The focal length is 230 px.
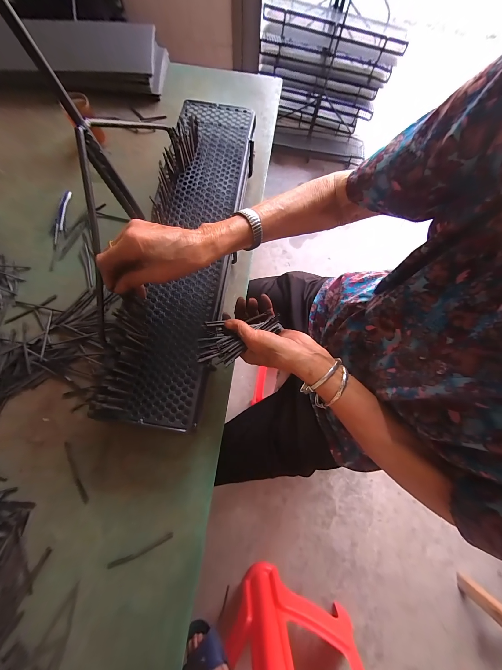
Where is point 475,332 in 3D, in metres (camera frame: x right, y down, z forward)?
(0.181, -0.002, 0.189)

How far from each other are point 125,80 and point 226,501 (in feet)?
4.186

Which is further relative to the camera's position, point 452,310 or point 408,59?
point 408,59

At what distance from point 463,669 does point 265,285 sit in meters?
1.488

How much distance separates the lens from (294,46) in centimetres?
106.7

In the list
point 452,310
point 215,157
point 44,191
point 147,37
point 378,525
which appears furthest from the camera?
point 378,525

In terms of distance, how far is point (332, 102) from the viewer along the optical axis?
50.85 inches

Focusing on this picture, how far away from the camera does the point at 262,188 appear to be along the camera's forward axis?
526mm

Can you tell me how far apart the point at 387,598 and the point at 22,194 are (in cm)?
161.1

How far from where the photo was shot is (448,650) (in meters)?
0.827

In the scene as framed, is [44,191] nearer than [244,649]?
Yes

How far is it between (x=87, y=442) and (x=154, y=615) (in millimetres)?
260

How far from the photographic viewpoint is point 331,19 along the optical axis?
1.076m

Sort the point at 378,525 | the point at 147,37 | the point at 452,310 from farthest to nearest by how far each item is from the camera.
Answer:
the point at 378,525, the point at 147,37, the point at 452,310

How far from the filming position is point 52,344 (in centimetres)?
41.4

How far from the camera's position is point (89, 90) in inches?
20.98

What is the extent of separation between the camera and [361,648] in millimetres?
808

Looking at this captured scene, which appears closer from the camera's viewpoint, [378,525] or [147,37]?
[147,37]

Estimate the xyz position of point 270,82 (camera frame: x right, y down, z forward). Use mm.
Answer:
(52, -669, 620)

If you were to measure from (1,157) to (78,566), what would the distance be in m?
0.823

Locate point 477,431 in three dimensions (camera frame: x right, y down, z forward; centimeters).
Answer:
(18.8, 8.0, 19.5)

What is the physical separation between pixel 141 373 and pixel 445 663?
146.1 cm

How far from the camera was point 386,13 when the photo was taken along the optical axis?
0.985m
